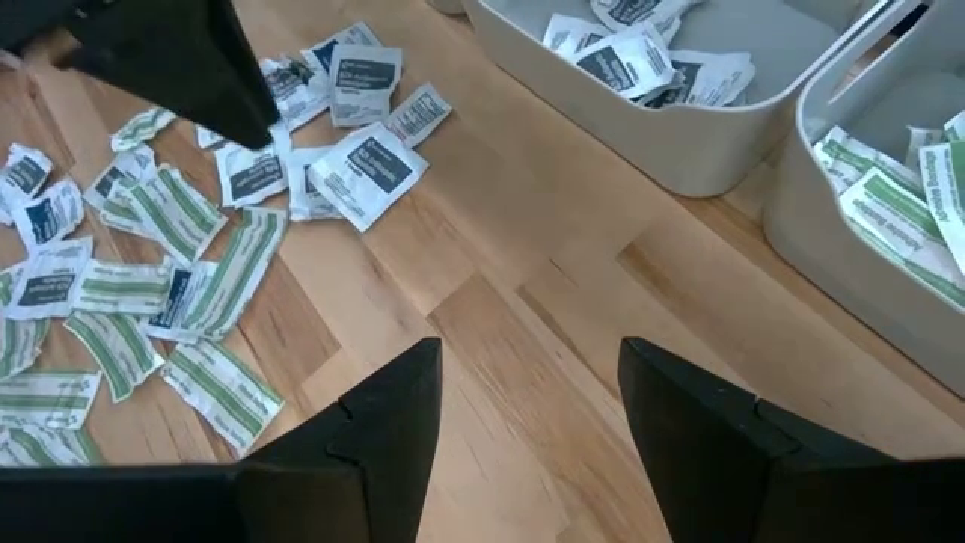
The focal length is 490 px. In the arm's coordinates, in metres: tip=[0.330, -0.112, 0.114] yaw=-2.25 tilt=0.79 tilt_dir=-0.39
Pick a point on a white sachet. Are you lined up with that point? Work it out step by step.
White sachet: pixel (370, 168)
Where the gripper would land if lowered vertically: (591, 414)
Error right in the picture ≈ -0.116 m
Error up in the picture ≈ 0.143 m
Picture right, in the arm's axes = (cos(yaw), sin(yaw)) = (cos(-2.25), sin(-2.25)) = (-0.628, -0.778)
Picture up, in the arm's axes = (-sin(yaw), cos(yaw)) = (0.778, -0.628)
Move = error right · picture right + error up · picture up = -0.116 · (-0.628, -0.778) + 0.143 · (0.778, -0.628) = (0.184, 0.000) m
Target = tip + move = (0.330, -0.112) + (0.184, 0.000) = (0.514, -0.112) m
Distance to move = √(0.184² + 0.000²) = 0.184 m
Lined up (within 0.02 m)? 0.184 ≥ 0.02, so no
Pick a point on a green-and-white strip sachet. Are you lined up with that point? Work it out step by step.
Green-and-white strip sachet: pixel (219, 386)
Where the gripper would land if lowered vertically: (591, 414)
Error right in the picture ≈ -0.200 m
Error up in the picture ≈ 0.020 m
Picture right, in the arm's axes = (cos(yaw), sin(yaw)) = (cos(-2.25), sin(-2.25)) = (-0.628, -0.778)
Picture up, in the arm's axes = (-sin(yaw), cos(yaw)) = (0.778, -0.628)
Move = error right · picture right + error up · picture up = -0.200 · (-0.628, -0.778) + 0.020 · (0.778, -0.628) = (0.141, 0.143) m
Target = tip + move = (0.330, -0.112) + (0.141, 0.143) = (0.471, 0.031) m
Distance to move = √(0.141² + 0.143²) = 0.201 m
Lined up (within 0.02 m)? 0.201 ≥ 0.02, so no
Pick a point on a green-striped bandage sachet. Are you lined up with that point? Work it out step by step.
Green-striped bandage sachet: pixel (45, 397)
Where the gripper would land if lowered vertically: (591, 414)
Error right in the picture ≈ -0.322 m
Error up in the picture ≈ 0.018 m
Picture right, in the arm's axes = (cos(yaw), sin(yaw)) = (cos(-2.25), sin(-2.25)) = (-0.628, -0.778)
Picture up, in the arm's axes = (-sin(yaw), cos(yaw)) = (0.778, -0.628)
Move = error right · picture right + error up · picture up = -0.322 · (-0.628, -0.778) + 0.018 · (0.778, -0.628) = (0.216, 0.239) m
Target = tip + move = (0.330, -0.112) + (0.216, 0.239) = (0.546, 0.127) m
Distance to move = √(0.216² + 0.239²) = 0.322 m
Lined up (within 0.02 m)? 0.322 ≥ 0.02, so no
